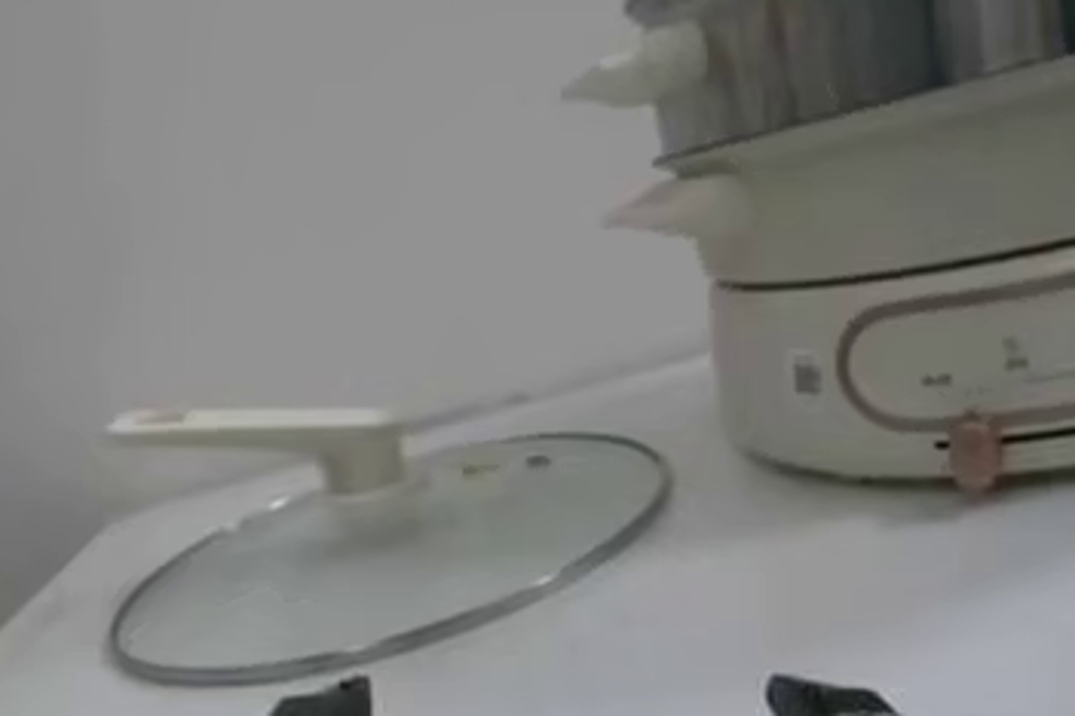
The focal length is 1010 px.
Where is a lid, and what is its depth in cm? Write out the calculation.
Pixel: (338, 579)
Edges: (113, 649), (665, 474)
Apparent span = √((665 − 113)² + (649 − 474)²) = 579 px
Real span ≈ 27.1 cm
Distance = focal length × real span / apparent span = 1010 × 27.1 / 579 = 47.3 cm
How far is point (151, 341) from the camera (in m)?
0.730
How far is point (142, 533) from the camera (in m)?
0.685
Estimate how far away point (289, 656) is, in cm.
39.9
